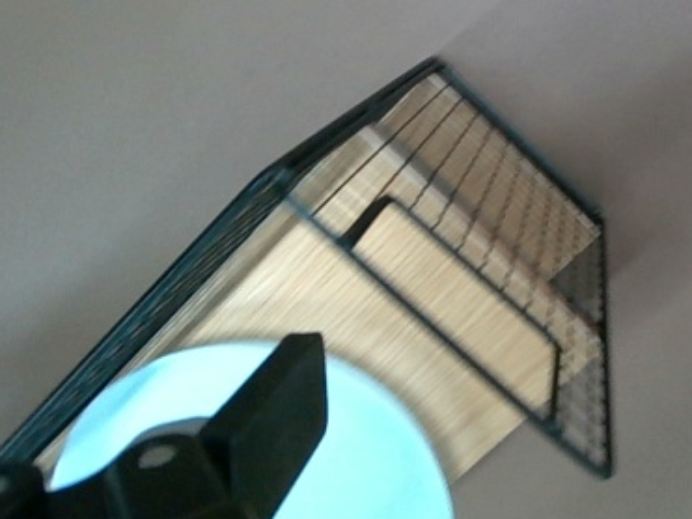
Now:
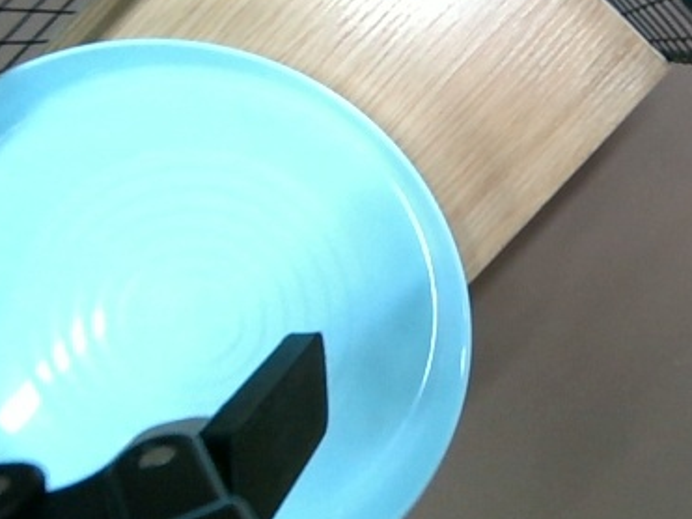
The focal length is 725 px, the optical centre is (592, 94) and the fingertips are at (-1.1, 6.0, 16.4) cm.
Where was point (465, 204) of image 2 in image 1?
[454, 431]
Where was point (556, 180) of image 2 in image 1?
[515, 421]
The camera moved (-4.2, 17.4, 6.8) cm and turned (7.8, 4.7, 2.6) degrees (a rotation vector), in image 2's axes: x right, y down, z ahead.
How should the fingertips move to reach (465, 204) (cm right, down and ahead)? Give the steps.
In image 1: (454, 431)
Lens distortion: small
Corrected for the turn = (454, 431) rotated by (-7.8, -4.7, -2.6) degrees = (397, 576)
Parallax in y = 576 - 204 = 372 px
Pixels from centre = 576 - 94 = 482 px
Depth = (focal length * move down - pixels from centre * move ahead) / parallax = (725 * 17.4 - 482 * 6.8) / 372 = (12615 - 3277.6) / 372 = 9337.4 / 372 = 25.1 cm
Right of the camera = (x - centre x) * depth / focal length = (465 - 592) * 25.1 / 725 = -4.4 cm
Down from the camera = (y - centre y) * depth / focal length = (204 - 94) * 25.1 / 725 = 3.8 cm
Offset = (right, down, depth) - fingertips = (-4.4, 3.8, 25.1) - (-1.1, 6.0, 16.4) = (-3.3, -2.2, 8.7) cm
Between the fingers? no
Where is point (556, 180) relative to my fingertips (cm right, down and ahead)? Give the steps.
In image 1: (515, 421)
Lens distortion: small
Corrected for the turn = (515, 421) rotated by (-7.8, -4.7, -2.6) degrees = (465, 558)
Parallax in y = 558 - 180 = 378 px
Pixels from centre = 558 - 94 = 464 px
Depth = (focal length * move down - pixels from centre * move ahead) / parallax = (725 * 17.4 - 464 * 6.8) / 378 = (12615 - 3155.2) / 378 = 9459.8 / 378 = 25.0 cm
Right of the camera = (x - centre x) * depth / focal length = (556 - 592) * 25.0 / 725 = -1.2 cm
Down from the camera = (y - centre y) * depth / focal length = (180 - 94) * 25.0 / 725 = 3.0 cm
Offset = (right, down, depth) - fingertips = (-1.2, 3.0, 25.0) - (-1.1, 6.0, 16.4) = (-0.1, -3.0, 8.6) cm
Between the fingers? no
